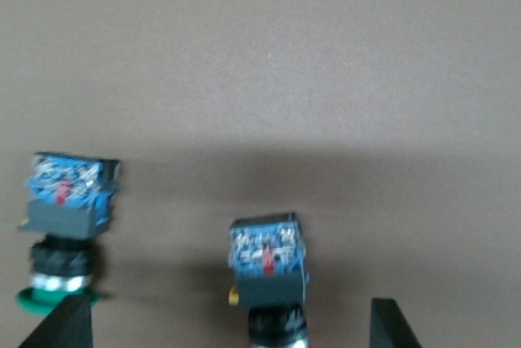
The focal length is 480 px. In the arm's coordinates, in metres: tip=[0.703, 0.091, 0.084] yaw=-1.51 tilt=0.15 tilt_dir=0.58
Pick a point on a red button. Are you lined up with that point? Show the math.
Red button: at (272, 301)
Going straight down, the gripper lands at: (253, 264)
Gap right in the image: about 0.009 m
Gap up in the image: about -0.018 m
Image right, in the arm's axes = (cos(yaw), sin(yaw)) = (cos(-1.51), sin(-1.51)) = (0.061, -0.998)
Image up, in the arm's axes = (-sin(yaw), cos(yaw)) = (0.998, 0.061)
Move = gap right * image right + gap up * image up = 0.009 * (0.061, -0.998) + (-0.018) * (0.998, 0.061) = (-0.017, -0.010) m
Goal = tip + move = (0.703, 0.091) + (-0.017, -0.010) = (0.686, 0.081) m
Length of the move = sqrt((-0.017)^2 + (-0.010)^2) = 0.01972 m
Lined up (within 0.02 m)? 0.01972 < 0.02, so yes
